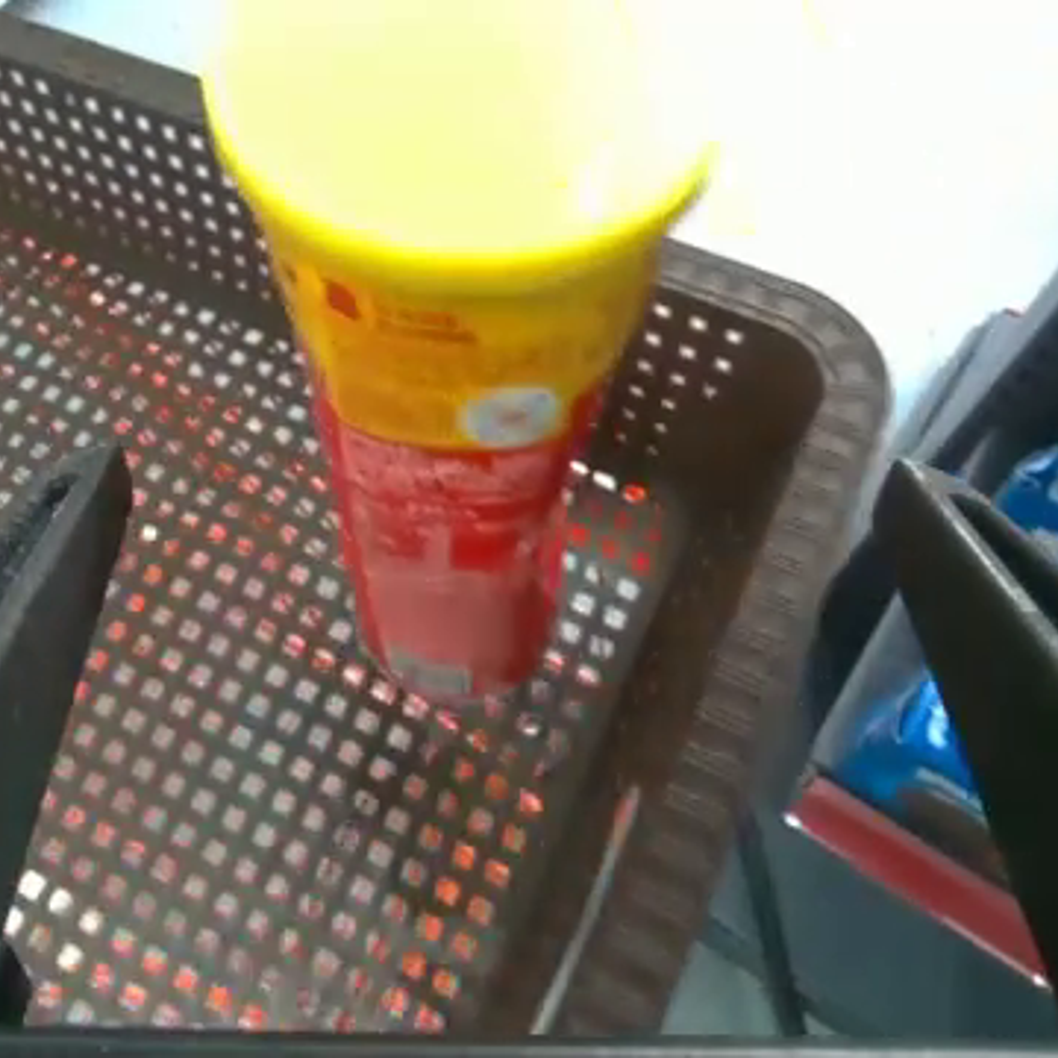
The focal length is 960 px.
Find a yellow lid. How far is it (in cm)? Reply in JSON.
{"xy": [456, 136], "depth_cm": 12.1}
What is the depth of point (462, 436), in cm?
14.6
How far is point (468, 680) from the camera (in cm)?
25.0
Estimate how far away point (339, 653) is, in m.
0.322
